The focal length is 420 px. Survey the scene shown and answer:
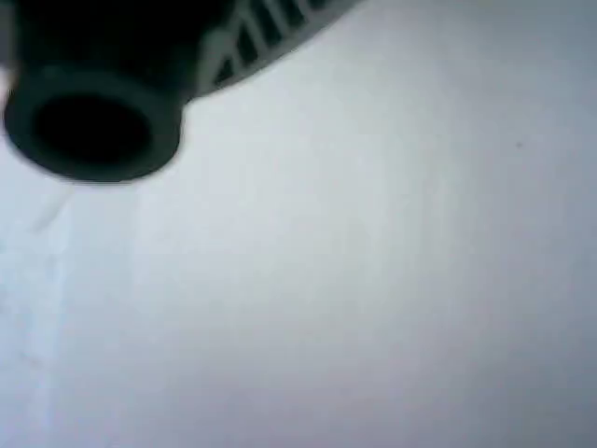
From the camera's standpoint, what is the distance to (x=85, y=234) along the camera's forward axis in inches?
8.85

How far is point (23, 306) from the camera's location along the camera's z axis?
0.763ft

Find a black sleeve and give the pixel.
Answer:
(92,127)

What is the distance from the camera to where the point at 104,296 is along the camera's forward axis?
9.13 inches

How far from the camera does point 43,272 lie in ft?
0.751

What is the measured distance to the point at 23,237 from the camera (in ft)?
0.737

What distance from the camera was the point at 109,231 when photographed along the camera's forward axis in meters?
0.224

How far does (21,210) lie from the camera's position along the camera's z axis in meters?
0.222
